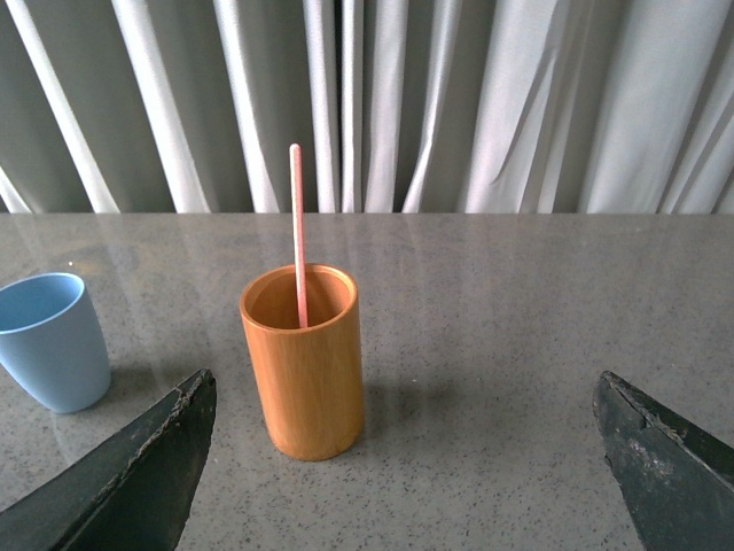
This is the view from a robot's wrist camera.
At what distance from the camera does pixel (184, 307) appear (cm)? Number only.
51.7
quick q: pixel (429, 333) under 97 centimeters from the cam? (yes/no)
yes
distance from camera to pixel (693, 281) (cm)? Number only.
53.9
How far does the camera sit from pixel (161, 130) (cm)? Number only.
64.6
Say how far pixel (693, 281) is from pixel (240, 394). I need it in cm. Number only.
52.9
